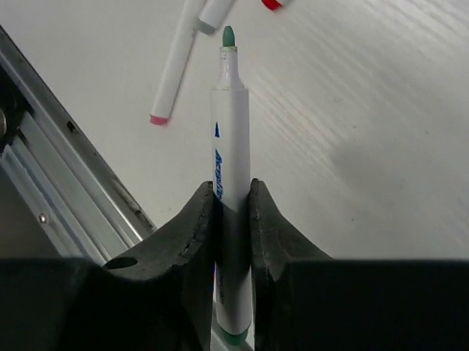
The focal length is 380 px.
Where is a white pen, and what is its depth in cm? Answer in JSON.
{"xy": [230, 94], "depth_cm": 11.3}
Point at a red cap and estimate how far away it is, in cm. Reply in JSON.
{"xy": [271, 3], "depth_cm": 20.9}
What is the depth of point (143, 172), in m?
0.273
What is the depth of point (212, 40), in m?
0.234
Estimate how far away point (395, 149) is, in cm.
18.3
